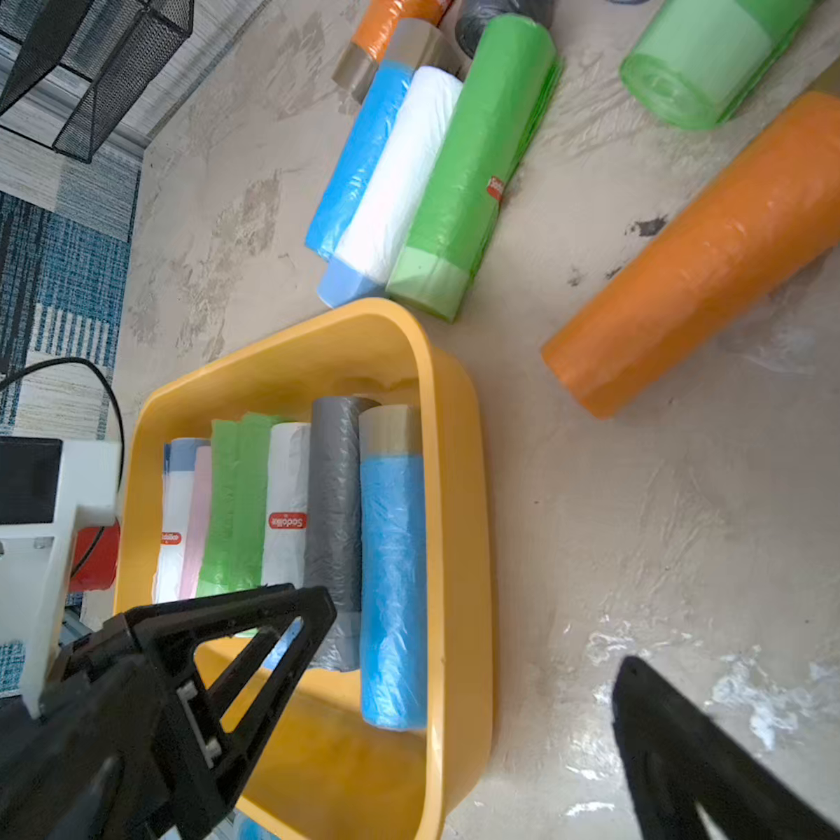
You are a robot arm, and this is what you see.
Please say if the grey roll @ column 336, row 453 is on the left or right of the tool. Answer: left
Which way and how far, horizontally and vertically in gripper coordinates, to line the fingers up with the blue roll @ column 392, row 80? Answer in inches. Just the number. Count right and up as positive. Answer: [0.2, 5.3]
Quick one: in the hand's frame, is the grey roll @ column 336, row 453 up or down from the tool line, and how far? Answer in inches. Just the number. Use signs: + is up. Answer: -2.4
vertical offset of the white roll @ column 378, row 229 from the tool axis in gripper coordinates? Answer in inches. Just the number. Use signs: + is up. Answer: 2.1
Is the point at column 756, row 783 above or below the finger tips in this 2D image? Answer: below
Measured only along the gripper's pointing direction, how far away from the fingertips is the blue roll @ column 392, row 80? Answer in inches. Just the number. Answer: 12.1
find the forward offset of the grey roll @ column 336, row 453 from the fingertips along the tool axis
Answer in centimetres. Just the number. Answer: 18.9
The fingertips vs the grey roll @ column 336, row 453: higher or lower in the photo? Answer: lower
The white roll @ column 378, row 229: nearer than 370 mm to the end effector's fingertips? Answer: yep
